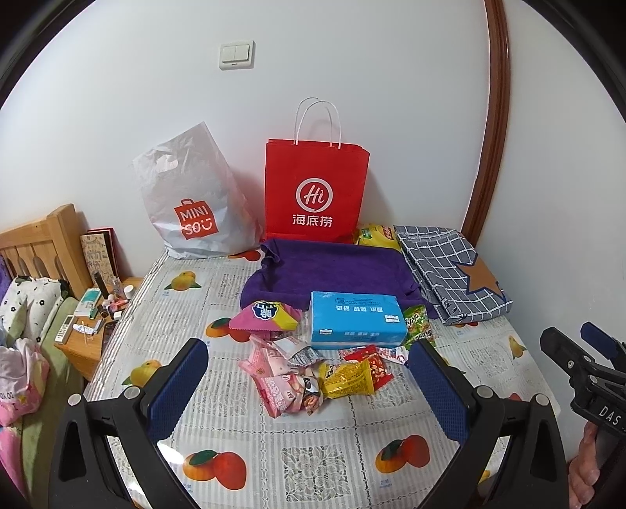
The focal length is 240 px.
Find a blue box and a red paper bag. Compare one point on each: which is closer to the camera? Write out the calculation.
Blue box: at (346, 320), depth ≈ 36.1 cm
Red paper bag: at (313, 181), depth ≈ 51.4 cm
Comparison: 36.1 < 51.4
Answer: blue box
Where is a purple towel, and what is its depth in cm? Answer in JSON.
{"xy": [294, 269], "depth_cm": 55.2}
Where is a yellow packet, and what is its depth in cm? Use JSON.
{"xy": [340, 380], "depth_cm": 29.5}
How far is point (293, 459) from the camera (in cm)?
23.2
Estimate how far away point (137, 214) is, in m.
0.616
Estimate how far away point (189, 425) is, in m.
0.244
